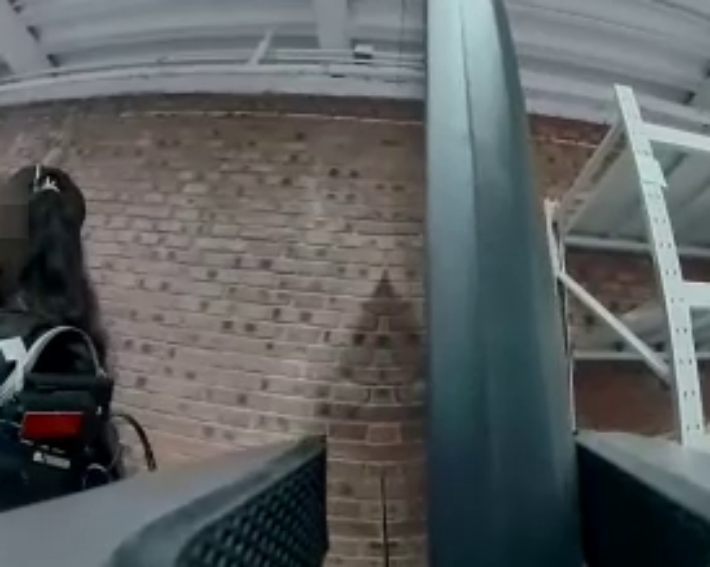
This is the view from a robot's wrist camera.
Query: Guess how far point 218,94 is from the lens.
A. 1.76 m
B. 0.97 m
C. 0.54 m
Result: A.
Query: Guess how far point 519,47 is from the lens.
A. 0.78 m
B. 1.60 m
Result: B.
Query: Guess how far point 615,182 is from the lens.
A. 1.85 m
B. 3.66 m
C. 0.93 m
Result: C.
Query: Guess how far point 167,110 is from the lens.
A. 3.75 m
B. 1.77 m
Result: B.
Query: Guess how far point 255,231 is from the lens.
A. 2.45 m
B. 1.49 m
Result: B.
